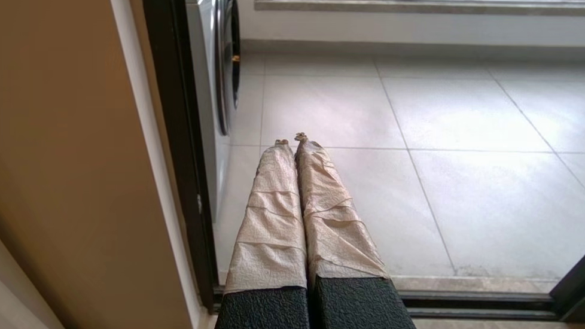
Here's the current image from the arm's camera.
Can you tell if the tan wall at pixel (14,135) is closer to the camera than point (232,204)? Yes
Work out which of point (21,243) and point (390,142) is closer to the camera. Point (21,243)
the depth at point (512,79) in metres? 2.07 m
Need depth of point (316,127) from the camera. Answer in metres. 1.69 m
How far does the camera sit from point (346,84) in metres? 1.96 m
